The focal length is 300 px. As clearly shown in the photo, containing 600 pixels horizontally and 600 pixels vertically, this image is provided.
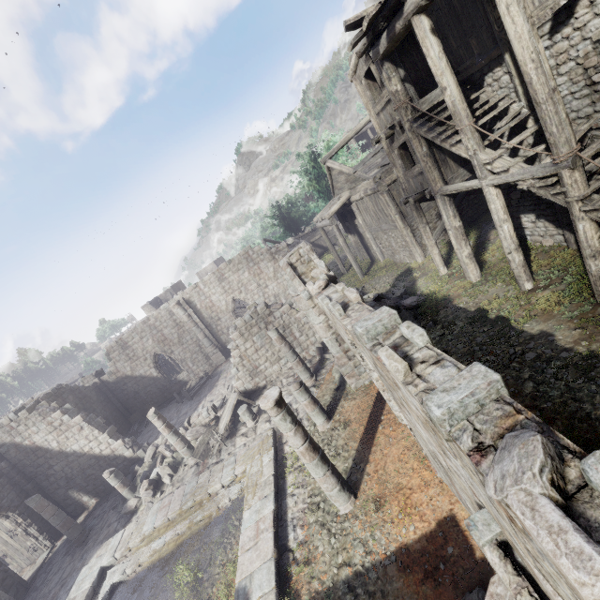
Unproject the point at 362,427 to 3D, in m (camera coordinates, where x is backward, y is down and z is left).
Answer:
(-9.88, 4.21, -2.05)

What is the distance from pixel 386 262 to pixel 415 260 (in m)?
3.97

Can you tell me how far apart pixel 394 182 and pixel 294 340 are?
34.5 ft

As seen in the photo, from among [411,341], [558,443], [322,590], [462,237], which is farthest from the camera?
[462,237]

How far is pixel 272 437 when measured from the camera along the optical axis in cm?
1223

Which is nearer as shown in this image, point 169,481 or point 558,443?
point 558,443

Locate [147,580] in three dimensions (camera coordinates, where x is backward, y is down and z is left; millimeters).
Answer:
(-10484, 9813, 5324)

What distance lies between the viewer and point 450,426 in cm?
310

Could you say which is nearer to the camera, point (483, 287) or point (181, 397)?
point (483, 287)

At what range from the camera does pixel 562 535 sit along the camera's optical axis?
183 cm

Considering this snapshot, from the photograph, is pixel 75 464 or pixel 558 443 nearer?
pixel 558 443

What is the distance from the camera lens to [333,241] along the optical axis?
40000mm

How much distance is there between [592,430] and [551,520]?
18.0 feet

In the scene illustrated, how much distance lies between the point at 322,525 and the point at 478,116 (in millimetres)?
13839

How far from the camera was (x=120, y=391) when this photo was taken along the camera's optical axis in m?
26.2

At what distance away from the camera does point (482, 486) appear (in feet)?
9.99

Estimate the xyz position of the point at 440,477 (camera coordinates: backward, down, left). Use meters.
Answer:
(-6.89, 4.08, -3.22)

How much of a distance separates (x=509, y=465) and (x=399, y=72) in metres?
11.9

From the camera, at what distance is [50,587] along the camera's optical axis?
1325 centimetres

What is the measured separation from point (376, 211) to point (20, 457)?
81.4ft

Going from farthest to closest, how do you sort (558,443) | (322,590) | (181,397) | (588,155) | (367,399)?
(181,397), (367,399), (588,155), (322,590), (558,443)

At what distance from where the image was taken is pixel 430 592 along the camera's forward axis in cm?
535

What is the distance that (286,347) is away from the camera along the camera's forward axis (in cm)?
1402
